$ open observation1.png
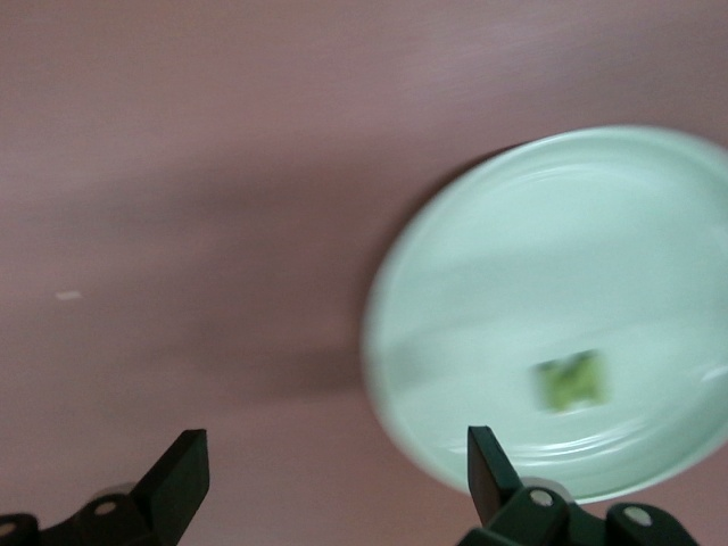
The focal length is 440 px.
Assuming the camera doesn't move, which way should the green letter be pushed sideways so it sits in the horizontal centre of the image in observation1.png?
left
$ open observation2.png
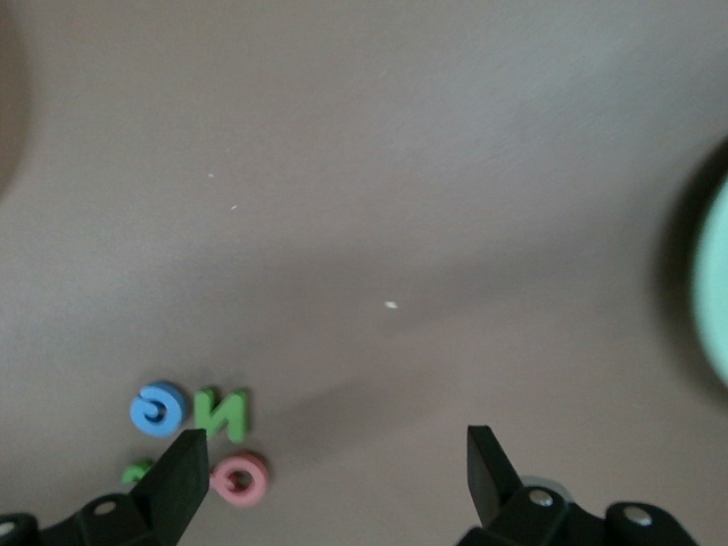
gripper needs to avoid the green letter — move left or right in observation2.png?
right
